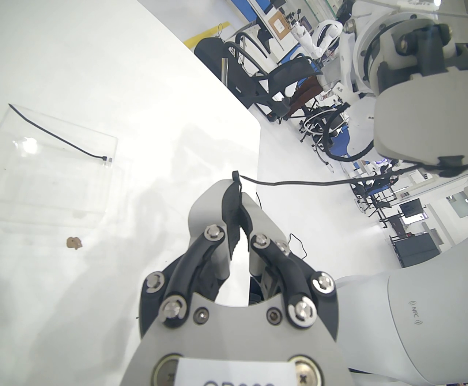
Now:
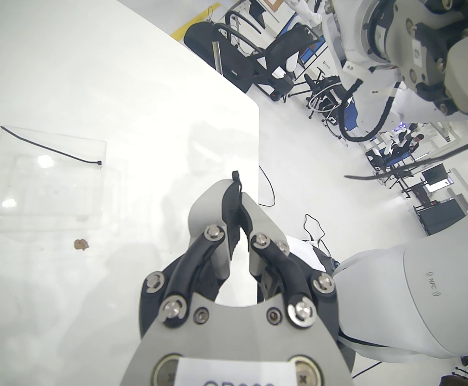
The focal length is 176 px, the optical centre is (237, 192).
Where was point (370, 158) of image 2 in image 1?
[353, 186]
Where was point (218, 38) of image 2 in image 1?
[227, 55]
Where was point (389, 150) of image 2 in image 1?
[371, 181]
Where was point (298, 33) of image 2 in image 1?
[301, 63]
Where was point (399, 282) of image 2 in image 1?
[382, 309]
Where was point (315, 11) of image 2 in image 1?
[317, 45]
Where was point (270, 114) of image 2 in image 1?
[265, 132]
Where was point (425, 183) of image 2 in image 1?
[402, 215]
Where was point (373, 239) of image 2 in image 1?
[351, 264]
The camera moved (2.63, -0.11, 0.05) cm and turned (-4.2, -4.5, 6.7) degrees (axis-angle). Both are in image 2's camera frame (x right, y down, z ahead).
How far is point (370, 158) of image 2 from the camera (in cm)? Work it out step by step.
Same point in image 1: (353, 186)
Lens distortion: small
With the camera's turn undone = (353, 186) rotated by (4.2, 4.5, -6.7) degrees = (373, 157)
Disparity in x = 373 − 370 = 3 px, too small to triangulate
Estimated depth ≈ 444.1 cm
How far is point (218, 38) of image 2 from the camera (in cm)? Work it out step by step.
Same point in image 1: (227, 55)
Lens distortion: too large to triangulate
Estimated depth ≈ 98.7 cm
